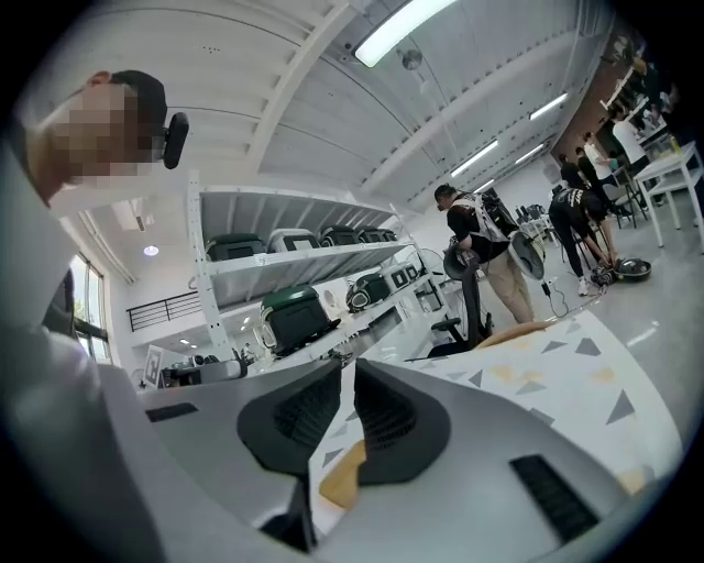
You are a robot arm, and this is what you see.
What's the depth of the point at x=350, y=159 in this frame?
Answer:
around 217.3 centimetres
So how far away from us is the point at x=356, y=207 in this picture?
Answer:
around 143.4 centimetres
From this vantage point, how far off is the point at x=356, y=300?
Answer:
around 129.8 centimetres
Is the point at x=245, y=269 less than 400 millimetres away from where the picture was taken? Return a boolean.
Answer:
false
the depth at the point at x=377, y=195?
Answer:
around 322.7 centimetres
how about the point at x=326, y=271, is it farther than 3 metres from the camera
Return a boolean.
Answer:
false
